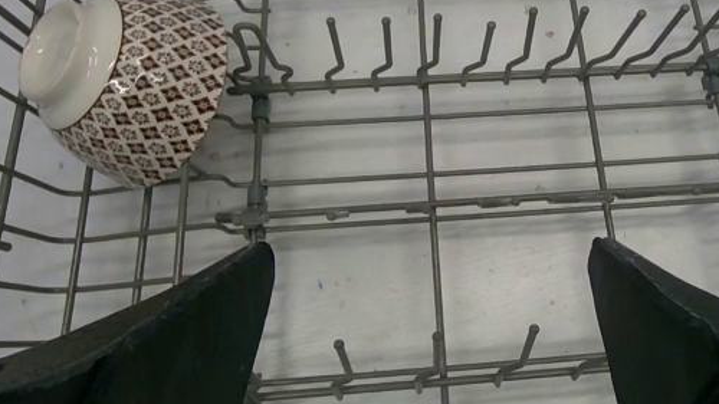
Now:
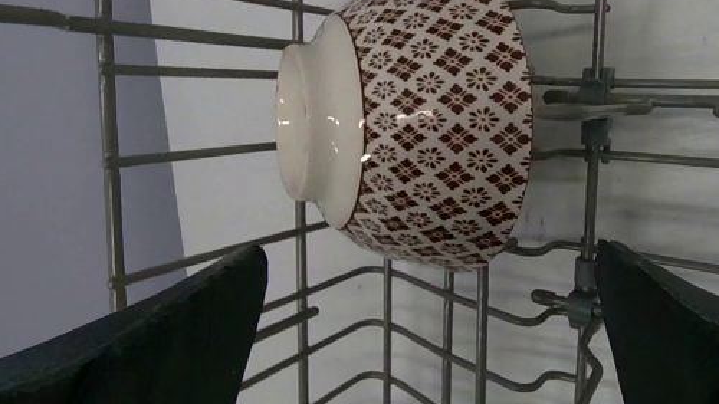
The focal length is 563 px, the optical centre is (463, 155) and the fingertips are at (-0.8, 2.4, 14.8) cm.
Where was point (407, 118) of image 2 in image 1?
[144, 72]
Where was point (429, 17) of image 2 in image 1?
[176, 23]
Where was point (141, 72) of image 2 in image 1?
out of view
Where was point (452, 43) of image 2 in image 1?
[186, 42]
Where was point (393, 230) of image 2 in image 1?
[106, 137]
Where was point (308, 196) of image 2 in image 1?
[43, 99]
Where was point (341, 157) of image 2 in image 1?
[89, 80]
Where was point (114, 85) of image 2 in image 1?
out of view
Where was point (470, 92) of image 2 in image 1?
[188, 72]
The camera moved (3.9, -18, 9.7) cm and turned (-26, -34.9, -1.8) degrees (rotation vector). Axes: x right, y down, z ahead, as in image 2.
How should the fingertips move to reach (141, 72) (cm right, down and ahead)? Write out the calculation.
Match in image 1: out of view, so can't triangulate
Depth ≈ 18.1 cm
Right of the camera ≈ -10.5 cm
Down from the camera ≈ -2.7 cm
From the fingertips = (right, down, depth) - fingertips = (-10.5, -2.7, 18.1) - (-0.8, 2.4, 14.8) = (-9.7, -5.1, 3.3) cm
Between the fingers? no
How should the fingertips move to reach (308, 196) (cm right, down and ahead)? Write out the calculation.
Match in image 1: (43, 99)
Lens distortion: small
Corrected for the turn = (43, 99) rotated by (26, 34.9, 1.8) degrees = (429, -161)
Parallax in y = -161 - 196 = -357 px
Pixels from centre = -161 - 155 = -316 px
Depth = (focal length · move down - pixels from centre · move ahead) / parallax = (563 · (-18) - (-316) · 9.7) / (-357) = (-10134 - (-3065.2)) / (-357) = -7068.8 / (-357) = 19.8 cm
Right of the camera = (x - centre x) · depth / focal length = (308 - 463) · 19.8 / 563 = -5.5 cm
Down from the camera = (y - centre y) · depth / focal length = (196 - 155) · 19.8 / 563 = 1.4 cm
From the fingertips = (right, down, depth) - fingertips = (-5.5, 1.4, 19.8) - (-0.8, 2.4, 14.8) = (-4.7, -1.0, 5.0) cm
Between the fingers? no
